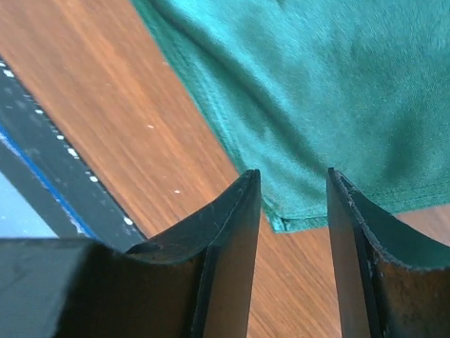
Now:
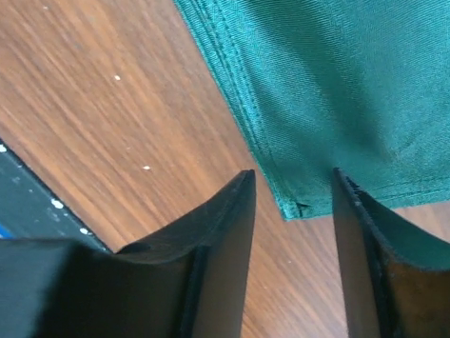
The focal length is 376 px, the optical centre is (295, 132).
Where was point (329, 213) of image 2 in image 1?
[302, 228]
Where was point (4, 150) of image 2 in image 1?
[95, 180]
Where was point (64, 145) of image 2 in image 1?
[127, 175]
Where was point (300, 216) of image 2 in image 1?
[284, 230]
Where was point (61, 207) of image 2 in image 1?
[130, 223]
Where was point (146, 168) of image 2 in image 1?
[177, 192]
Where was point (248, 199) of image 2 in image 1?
on the gripper
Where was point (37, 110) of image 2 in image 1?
[111, 151]
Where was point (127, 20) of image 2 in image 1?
[150, 89]
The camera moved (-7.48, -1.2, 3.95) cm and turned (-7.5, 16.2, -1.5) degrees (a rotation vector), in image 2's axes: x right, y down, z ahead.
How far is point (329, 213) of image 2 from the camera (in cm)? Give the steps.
Same point in image 1: (302, 228)
Lens distortion: small
With the camera's turn undone = (302, 228) rotated by (7.5, -16.2, 1.5) degrees = (192, 178)
Disparity in x = 192 - 329 = -137 px
Pixels from centre = 192 - 295 = -103 px
Depth = (focal length × move right - pixels from centre × move ahead) / disparity = (376 × (-7.48) - (-103) × 3.95) / (-137) = (-2812.48 - (-406.85)) / (-137) = -2405.63 / (-137) = 17.6 cm
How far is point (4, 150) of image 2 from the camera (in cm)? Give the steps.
Same point in image 1: (95, 180)
Lens distortion: too large to triangulate
Estimated depth ≈ 19.2 cm
